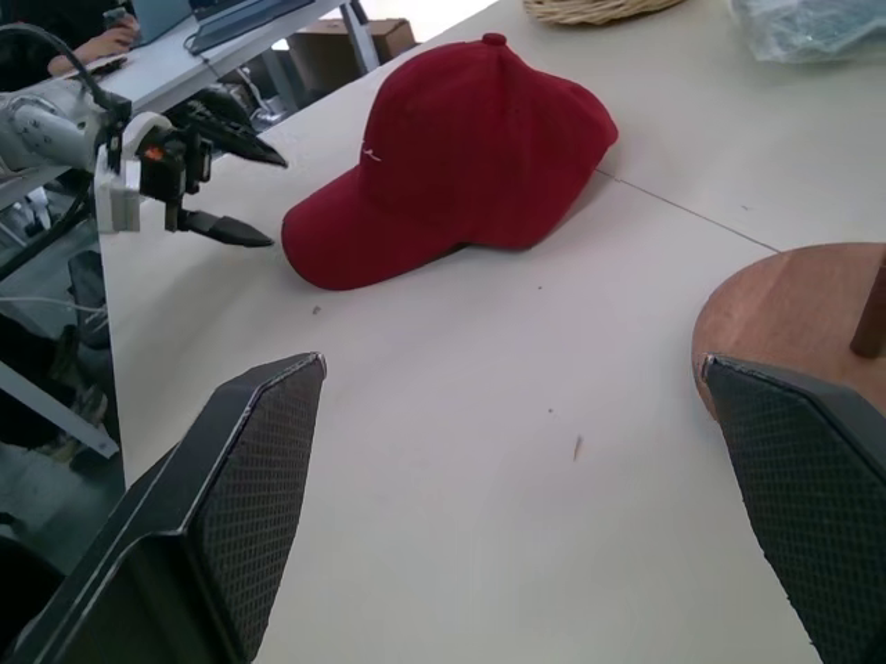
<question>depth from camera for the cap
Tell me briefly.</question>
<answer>The depth is 35.9 cm.</answer>
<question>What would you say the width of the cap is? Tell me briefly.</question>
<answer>I'd estimate 14.9 cm.</answer>
